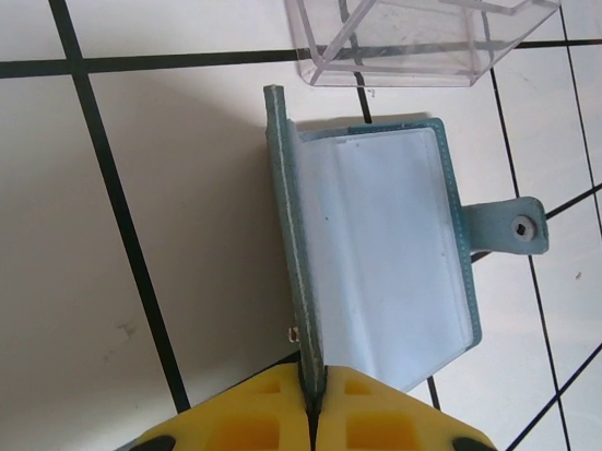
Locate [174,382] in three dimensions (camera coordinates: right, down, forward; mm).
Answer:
(-36, 44, 121)

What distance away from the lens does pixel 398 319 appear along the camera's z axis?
0.516ft

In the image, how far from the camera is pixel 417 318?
163 millimetres

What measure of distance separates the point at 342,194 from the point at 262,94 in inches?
1.68

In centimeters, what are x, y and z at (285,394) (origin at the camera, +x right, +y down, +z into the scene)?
(-0.3, 3.0, 7.7)

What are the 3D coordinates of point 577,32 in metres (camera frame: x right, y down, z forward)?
(0.190, -0.133, 0.293)

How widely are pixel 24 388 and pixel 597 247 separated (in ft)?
1.069

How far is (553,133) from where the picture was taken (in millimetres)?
262

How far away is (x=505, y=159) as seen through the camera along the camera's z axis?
22.9cm

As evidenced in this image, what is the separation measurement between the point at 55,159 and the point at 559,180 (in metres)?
0.270

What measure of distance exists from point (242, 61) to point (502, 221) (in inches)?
4.35

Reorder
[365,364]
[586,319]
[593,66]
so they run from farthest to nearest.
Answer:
[593,66] > [586,319] > [365,364]

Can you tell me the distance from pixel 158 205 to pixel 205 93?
0.125 ft

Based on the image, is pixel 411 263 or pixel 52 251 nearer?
pixel 52 251

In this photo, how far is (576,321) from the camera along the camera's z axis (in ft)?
0.864

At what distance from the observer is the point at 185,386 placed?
12.3 centimetres

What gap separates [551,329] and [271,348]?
18.8cm

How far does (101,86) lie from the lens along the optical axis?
116mm

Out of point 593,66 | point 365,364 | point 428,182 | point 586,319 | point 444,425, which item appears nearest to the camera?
point 444,425

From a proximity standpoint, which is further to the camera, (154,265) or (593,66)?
(593,66)

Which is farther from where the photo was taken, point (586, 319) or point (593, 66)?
point (593, 66)

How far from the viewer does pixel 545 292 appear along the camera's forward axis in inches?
9.60

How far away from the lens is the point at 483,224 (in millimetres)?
172
